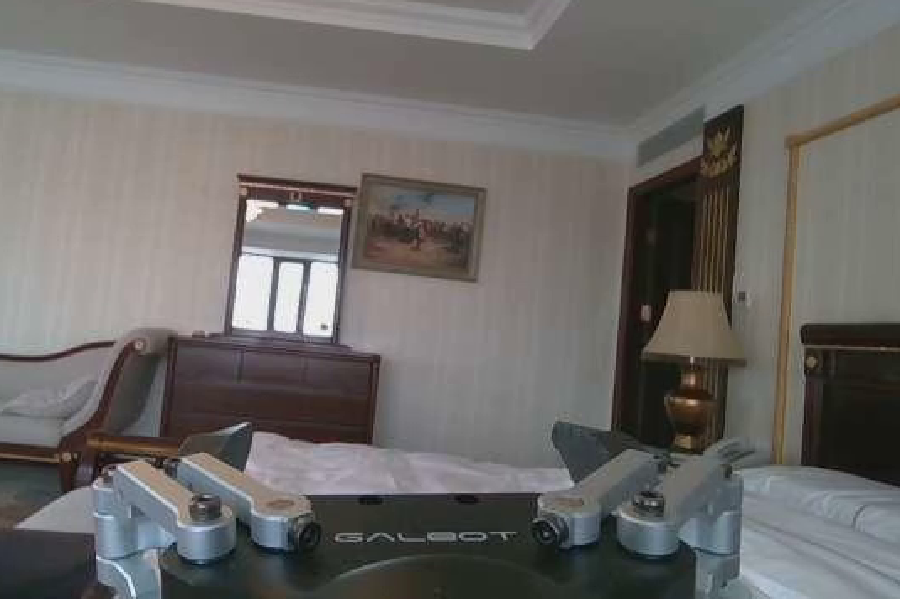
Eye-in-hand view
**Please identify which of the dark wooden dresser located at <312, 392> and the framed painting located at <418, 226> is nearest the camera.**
the dark wooden dresser

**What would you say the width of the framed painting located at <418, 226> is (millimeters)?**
802 mm

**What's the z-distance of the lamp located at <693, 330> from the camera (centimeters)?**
288.8 cm

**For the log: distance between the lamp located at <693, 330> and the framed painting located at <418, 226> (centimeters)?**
184.8 cm

